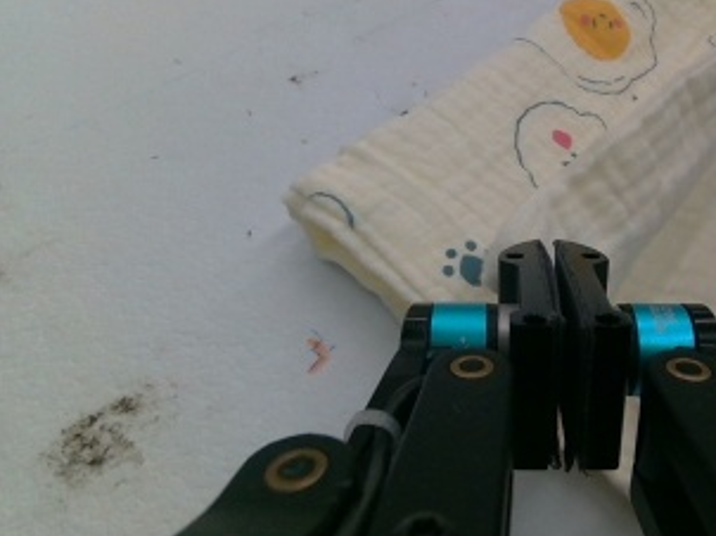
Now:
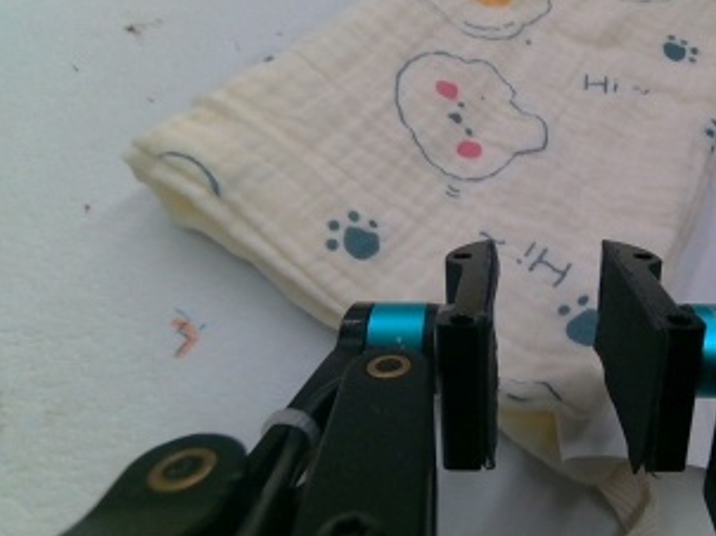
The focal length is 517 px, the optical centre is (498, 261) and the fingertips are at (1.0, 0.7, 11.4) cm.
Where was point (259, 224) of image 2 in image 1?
[385, 251]
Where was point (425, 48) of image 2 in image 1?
[543, 97]
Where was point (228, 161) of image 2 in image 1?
[364, 198]
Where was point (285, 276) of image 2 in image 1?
[405, 300]
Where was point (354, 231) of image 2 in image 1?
[470, 258]
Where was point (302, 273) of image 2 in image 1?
[419, 297]
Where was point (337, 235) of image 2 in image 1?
[454, 262]
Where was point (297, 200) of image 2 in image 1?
[419, 230]
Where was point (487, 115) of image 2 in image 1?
[597, 163]
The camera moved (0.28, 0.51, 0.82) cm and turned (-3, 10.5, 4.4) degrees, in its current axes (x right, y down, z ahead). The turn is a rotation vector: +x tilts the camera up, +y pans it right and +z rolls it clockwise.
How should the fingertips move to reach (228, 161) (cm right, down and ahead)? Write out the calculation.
Same point in image 1: (364, 198)
Lens distortion: small, but the point shifts too little to triangulate reliably
Depth by eye ~ 13.4 cm
Right of the camera = (x - centre x) * depth / focal length = (228 - 498) * 13.4 / 517 = -7.0 cm
Down from the camera = (y - centre y) * depth / focal length = (161 - 261) * 13.4 / 517 = -2.6 cm
From the fingertips = (right, down, depth) - fingertips = (-7.0, -2.6, 13.4) - (1.0, 0.7, 11.4) = (-8.0, -3.3, 2.0) cm
Between the fingers? no
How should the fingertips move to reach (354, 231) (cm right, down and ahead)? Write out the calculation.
Same point in image 1: (470, 258)
Lens distortion: small
With the camera's turn undone = (470, 258) rotated by (3, -10.5, -4.4) degrees = (372, 236)
Disparity in x = 372 - 354 = 18 px
Pixels from centre = 372 - 498 = -126 px
Depth = (focal length * move right - pixels from centre * move ahead) / disparity = (517 * 0.28 - (-126) * 0.82) / 18 = (144.76 - (-103.32)) / 18 = 248.08 / 18 = 13.8 cm
Right of the camera = (x - centre x) * depth / focal length = (354 - 498) * 13.8 / 517 = -3.8 cm
Down from the camera = (y - centre y) * depth / focal length = (231 - 261) * 13.8 / 517 = -0.8 cm
From the fingertips = (right, down, depth) - fingertips = (-3.8, -0.8, 13.8) - (1.0, 0.7, 11.4) = (-4.8, -1.5, 2.4) cm
Between the fingers? no
